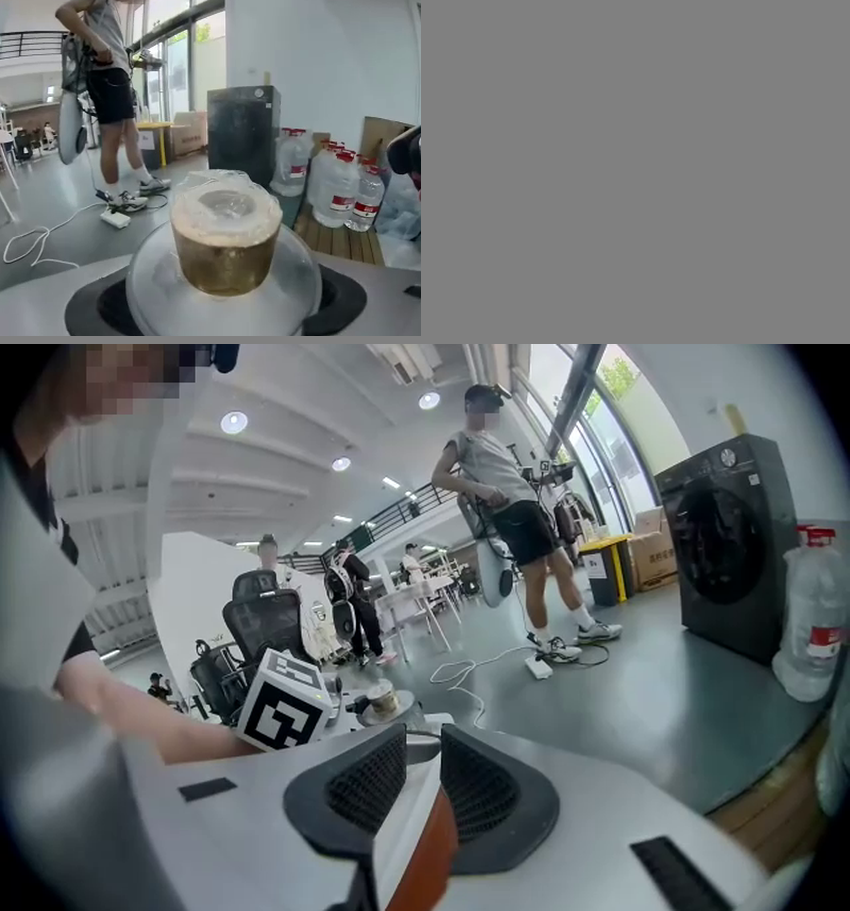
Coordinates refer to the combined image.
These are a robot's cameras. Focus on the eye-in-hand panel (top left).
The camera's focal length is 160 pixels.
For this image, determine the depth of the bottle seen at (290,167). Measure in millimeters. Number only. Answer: 1146
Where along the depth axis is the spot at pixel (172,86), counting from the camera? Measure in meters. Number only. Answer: 3.131
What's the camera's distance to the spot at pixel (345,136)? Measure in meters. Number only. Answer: 1.371
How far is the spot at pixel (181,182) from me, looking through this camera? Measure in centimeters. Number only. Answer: 154.6
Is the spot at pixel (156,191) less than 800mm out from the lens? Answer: no
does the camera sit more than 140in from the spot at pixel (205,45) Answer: no
